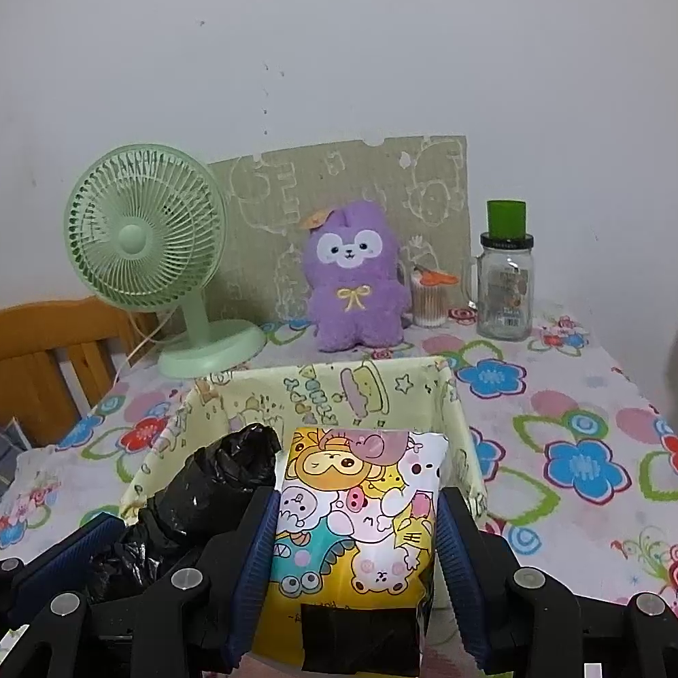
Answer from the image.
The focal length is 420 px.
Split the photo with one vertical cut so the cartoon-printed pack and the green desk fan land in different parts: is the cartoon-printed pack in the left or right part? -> right
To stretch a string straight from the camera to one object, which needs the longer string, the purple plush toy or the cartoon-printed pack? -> the purple plush toy
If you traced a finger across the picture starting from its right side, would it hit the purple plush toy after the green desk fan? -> no
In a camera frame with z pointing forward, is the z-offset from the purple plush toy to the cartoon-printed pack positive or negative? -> negative
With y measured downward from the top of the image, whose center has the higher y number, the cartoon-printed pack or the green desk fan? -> the cartoon-printed pack
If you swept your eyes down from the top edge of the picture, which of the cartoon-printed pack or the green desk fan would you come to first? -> the green desk fan
